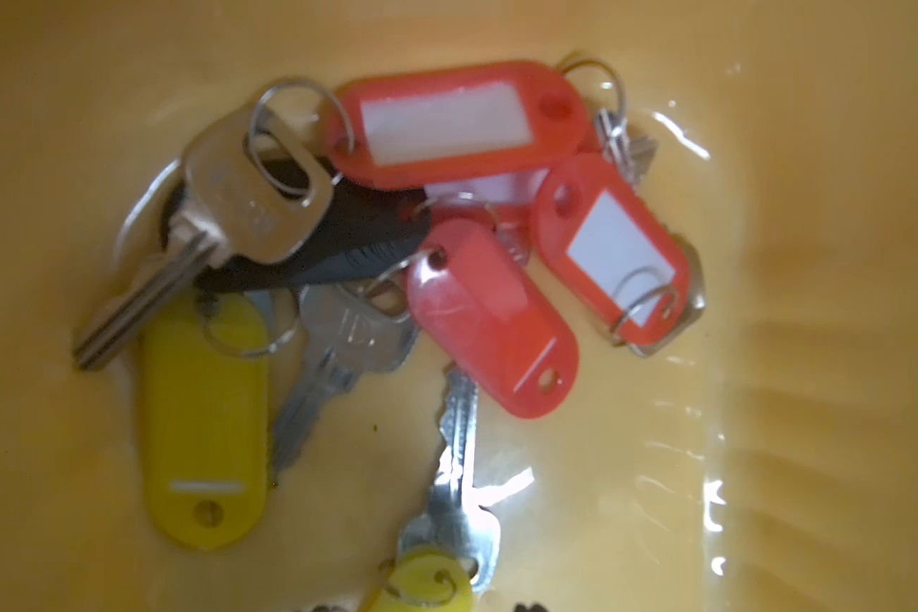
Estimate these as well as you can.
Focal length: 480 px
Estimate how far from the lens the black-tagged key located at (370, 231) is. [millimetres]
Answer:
~90 millimetres
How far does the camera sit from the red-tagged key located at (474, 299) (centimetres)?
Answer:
~9.3 centimetres
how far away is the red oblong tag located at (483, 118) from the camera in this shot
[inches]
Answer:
~3.5 inches
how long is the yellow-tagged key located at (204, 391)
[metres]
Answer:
~0.041 metres
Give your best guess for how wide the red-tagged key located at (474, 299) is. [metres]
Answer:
~0.022 metres
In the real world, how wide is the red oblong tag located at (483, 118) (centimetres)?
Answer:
~2.0 centimetres
